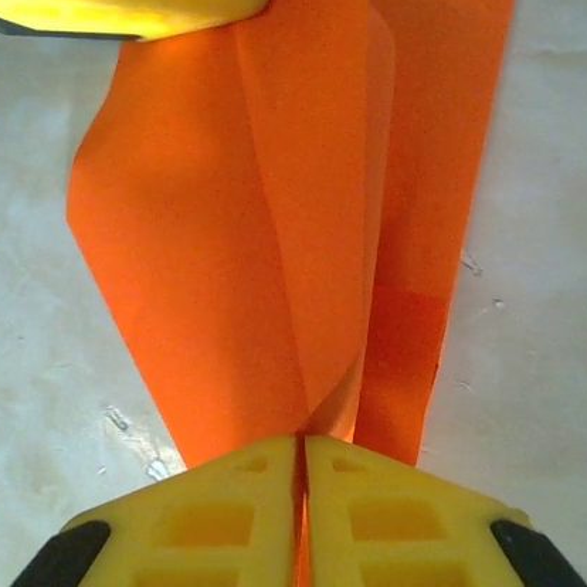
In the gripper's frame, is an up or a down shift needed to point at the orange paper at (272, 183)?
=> To aim directly at the orange paper at (272, 183), the end effector must shift, in its own frame, up.
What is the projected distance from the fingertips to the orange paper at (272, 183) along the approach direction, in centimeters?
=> The gripper's remaining advance to be level with the orange paper at (272, 183) is 5.0 cm.
